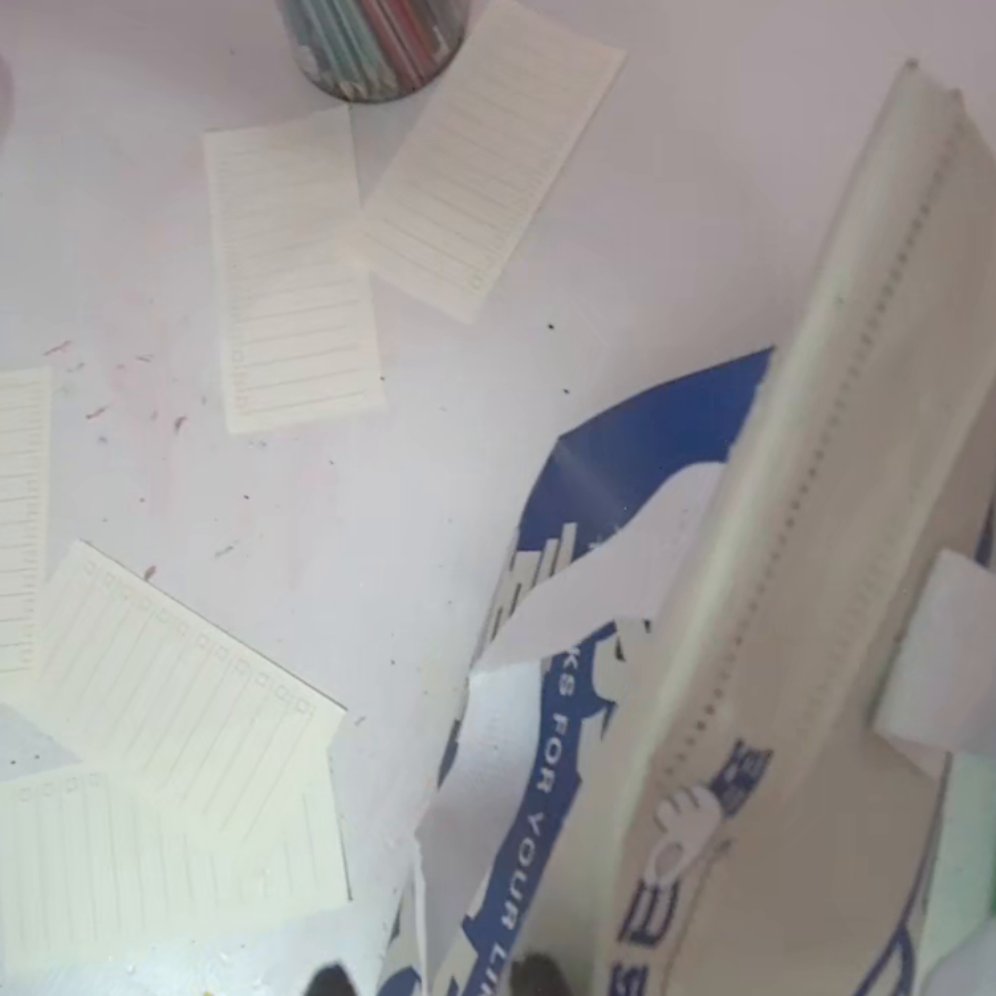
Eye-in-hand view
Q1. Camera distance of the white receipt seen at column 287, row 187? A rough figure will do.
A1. About 0.42 meters.

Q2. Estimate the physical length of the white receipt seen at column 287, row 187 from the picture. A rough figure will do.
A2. About 0.14 meters.

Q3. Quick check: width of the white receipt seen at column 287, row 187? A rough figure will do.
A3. About 0.06 meters.

